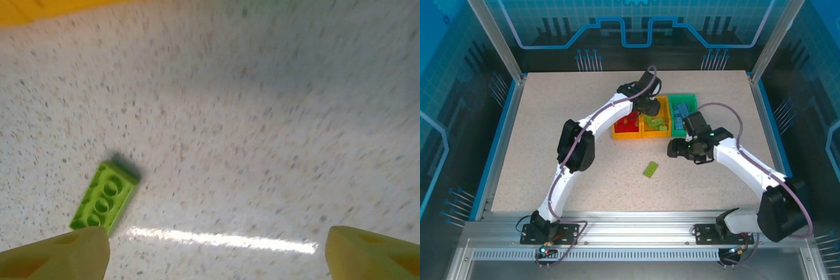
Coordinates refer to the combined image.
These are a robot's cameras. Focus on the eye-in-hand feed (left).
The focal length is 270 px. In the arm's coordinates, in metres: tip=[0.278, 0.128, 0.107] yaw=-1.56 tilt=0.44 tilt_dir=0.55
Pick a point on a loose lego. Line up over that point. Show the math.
Loose lego: at (104, 197)
Going straight down, the gripper lands at: (249, 177)
Error right in the image ≈ -0.109 m
Error up in the image ≈ -0.018 m
Image right, in the arm's axes = (cos(yaw), sin(yaw)) = (cos(-1.56), sin(-1.56)) = (0.011, -1.000)
Image up, in the arm's axes = (-sin(yaw), cos(yaw)) = (1.000, 0.011)
Move = error right * image right + error up * image up = -0.109 * (0.011, -1.000) + (-0.018) * (1.000, 0.011) = (-0.019, 0.109) m
Goal = tip + move = (0.278, 0.128) + (-0.019, 0.109) = (0.259, 0.237) m
Distance to move = sqrt((-0.019)^2 + 0.109^2) = 0.111 m
Lined up before moving (within 0.02 m)? 0.111 >= 0.02, so no
